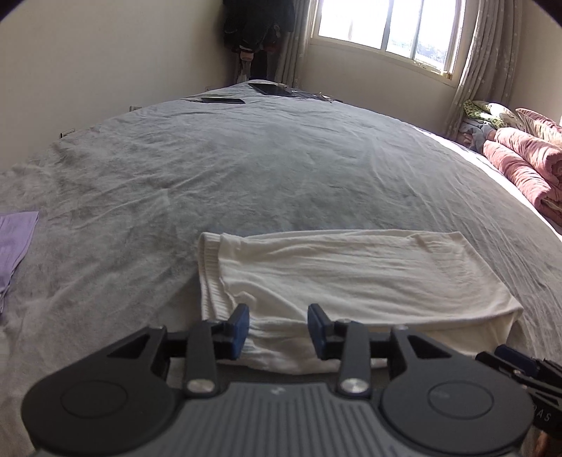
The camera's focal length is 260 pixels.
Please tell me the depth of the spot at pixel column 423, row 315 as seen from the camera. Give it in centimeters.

Depth: 20.3 centimeters.

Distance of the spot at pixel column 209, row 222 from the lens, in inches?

10.6 inches.

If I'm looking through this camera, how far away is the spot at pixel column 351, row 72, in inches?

Somewhere near 74.8 inches.

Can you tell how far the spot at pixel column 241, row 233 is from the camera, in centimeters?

About 26.5 centimeters from the camera.

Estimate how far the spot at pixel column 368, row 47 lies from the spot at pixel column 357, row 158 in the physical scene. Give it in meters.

Approximately 2.113 meters.

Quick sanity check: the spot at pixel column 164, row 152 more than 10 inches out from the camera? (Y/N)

Y

